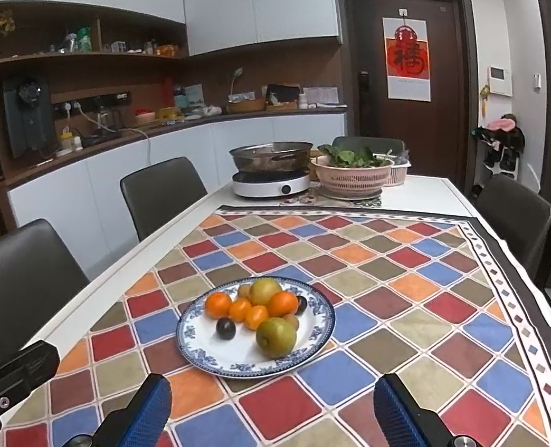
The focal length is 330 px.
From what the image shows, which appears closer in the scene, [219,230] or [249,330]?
[249,330]

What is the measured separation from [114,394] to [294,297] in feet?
0.88

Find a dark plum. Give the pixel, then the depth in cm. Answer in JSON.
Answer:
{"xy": [226, 327], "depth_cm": 40.4}

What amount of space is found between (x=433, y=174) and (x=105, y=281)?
2.44 metres

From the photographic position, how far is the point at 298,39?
187.2 centimetres

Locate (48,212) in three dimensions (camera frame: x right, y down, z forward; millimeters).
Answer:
(-806, -80, 964)

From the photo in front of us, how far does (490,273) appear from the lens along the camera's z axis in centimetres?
51.5

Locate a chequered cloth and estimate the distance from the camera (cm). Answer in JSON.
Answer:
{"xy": [400, 337], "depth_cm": 38.7}

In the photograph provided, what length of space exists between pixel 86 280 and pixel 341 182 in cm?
83.4

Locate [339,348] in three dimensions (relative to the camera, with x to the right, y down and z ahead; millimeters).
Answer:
(81, 154, 379)

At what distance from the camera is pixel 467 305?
1.421 ft

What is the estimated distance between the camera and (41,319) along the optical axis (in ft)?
2.41

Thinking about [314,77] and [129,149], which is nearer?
[129,149]

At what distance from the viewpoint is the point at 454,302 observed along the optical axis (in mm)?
445

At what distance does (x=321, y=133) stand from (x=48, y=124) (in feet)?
5.22

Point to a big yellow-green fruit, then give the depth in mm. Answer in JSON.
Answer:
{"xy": [265, 290], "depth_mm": 443}

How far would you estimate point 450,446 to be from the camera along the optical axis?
63 mm

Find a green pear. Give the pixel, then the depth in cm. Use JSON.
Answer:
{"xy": [277, 337], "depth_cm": 35.4}

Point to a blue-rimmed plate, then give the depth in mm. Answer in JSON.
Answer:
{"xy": [194, 352], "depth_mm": 374}

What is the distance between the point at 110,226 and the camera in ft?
4.17

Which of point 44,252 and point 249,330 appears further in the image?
point 44,252

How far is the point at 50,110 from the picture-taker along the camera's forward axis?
1.26 metres
